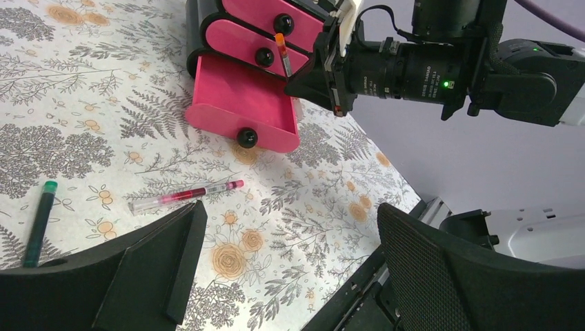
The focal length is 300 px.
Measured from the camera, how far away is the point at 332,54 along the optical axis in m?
0.290

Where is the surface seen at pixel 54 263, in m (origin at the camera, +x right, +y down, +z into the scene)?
(-0.060, 0.024, 0.073)

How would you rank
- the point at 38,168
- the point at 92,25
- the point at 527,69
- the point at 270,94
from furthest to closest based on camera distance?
the point at 270,94 → the point at 92,25 → the point at 38,168 → the point at 527,69

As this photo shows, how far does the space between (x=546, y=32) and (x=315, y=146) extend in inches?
18.52

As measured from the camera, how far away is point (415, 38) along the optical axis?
11.02 inches

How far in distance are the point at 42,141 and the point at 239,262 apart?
0.238m

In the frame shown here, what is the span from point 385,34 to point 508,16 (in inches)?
9.39

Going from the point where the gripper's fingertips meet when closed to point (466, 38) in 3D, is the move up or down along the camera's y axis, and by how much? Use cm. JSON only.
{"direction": "up", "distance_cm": 13.4}

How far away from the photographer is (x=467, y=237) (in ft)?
1.276

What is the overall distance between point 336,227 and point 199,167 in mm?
225

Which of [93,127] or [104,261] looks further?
[93,127]

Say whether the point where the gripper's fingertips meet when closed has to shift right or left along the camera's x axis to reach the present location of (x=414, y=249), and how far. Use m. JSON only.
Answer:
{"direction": "right", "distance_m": 0.044}

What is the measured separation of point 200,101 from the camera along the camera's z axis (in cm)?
44.3

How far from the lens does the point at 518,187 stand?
0.627m

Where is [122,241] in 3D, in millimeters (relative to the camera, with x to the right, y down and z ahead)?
(-55, 23, 94)

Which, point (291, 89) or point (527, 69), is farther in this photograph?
point (291, 89)

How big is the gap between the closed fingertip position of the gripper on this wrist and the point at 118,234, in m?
0.220

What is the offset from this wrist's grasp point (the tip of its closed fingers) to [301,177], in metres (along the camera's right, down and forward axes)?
(0.014, -0.004, 0.336)

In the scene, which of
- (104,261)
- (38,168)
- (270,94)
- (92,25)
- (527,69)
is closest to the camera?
(104,261)

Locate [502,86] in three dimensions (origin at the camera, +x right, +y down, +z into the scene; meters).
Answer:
(0.181, -0.071, 0.255)

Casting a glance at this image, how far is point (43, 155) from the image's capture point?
0.948 ft

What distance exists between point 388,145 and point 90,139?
63.7 cm

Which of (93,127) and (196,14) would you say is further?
(196,14)

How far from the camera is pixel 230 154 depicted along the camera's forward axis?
1.412 feet

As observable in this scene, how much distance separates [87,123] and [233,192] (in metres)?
0.185

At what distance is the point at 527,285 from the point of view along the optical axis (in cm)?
5.3

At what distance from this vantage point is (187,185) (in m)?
0.359
